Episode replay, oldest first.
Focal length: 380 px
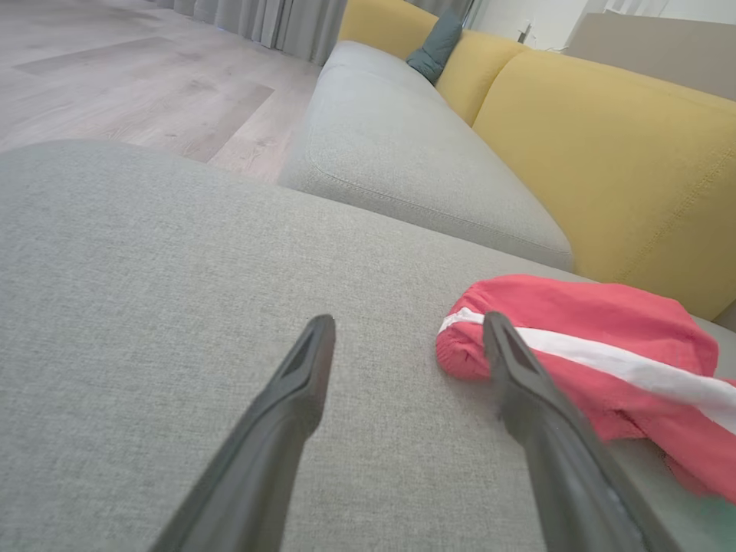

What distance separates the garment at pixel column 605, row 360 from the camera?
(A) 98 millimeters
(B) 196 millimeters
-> B
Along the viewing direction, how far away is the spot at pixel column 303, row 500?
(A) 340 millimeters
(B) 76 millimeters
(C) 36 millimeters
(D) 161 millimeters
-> D
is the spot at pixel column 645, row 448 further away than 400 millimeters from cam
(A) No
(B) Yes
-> A
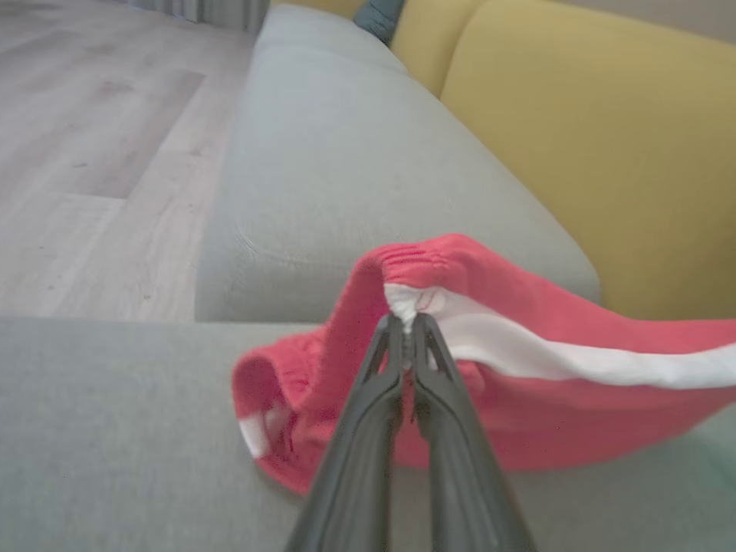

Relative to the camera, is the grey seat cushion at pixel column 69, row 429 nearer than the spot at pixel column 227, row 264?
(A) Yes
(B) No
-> A
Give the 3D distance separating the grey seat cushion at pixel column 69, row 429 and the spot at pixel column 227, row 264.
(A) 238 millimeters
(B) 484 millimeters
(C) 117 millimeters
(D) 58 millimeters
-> A
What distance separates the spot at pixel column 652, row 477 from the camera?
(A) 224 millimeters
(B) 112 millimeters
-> A
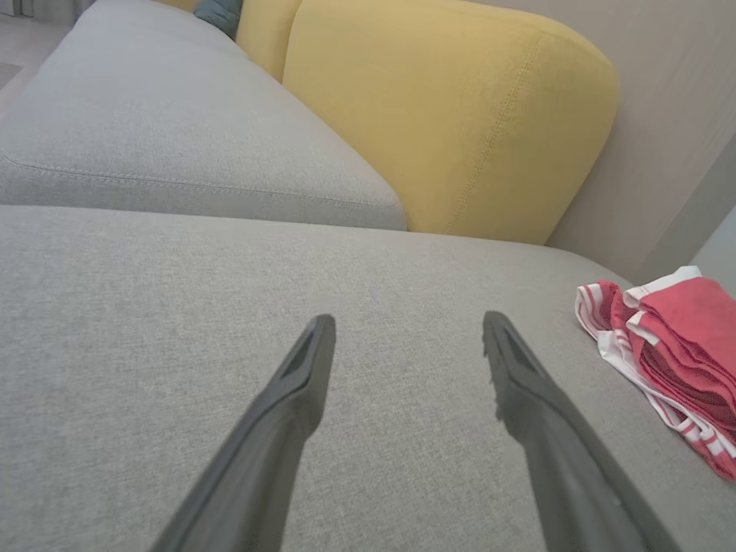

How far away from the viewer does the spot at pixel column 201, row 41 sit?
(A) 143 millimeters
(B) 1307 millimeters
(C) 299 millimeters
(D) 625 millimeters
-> B
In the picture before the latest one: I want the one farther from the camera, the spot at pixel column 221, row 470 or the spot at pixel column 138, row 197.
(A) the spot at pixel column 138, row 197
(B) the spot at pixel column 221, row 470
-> A
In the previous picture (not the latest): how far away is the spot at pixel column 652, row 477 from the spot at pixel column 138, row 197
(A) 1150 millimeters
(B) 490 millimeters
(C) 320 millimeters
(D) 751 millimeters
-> A
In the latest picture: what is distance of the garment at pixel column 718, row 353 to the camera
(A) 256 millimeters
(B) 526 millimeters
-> A
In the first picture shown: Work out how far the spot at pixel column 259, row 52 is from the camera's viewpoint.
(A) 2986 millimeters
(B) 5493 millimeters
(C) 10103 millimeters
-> A
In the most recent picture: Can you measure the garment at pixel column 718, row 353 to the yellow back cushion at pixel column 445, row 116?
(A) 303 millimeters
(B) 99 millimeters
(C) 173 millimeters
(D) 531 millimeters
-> D
